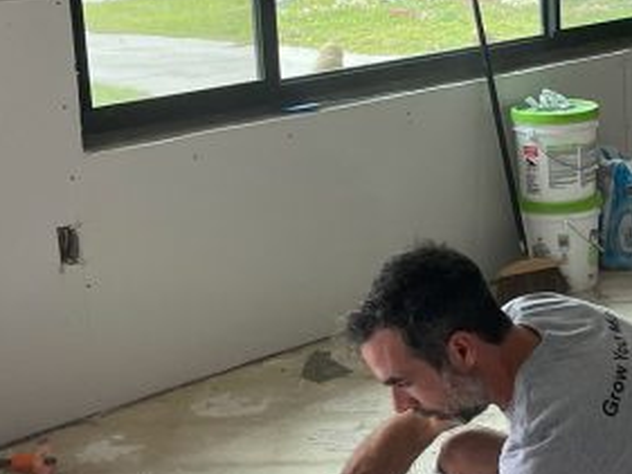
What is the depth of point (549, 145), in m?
4.81
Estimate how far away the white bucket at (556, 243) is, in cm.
489.1
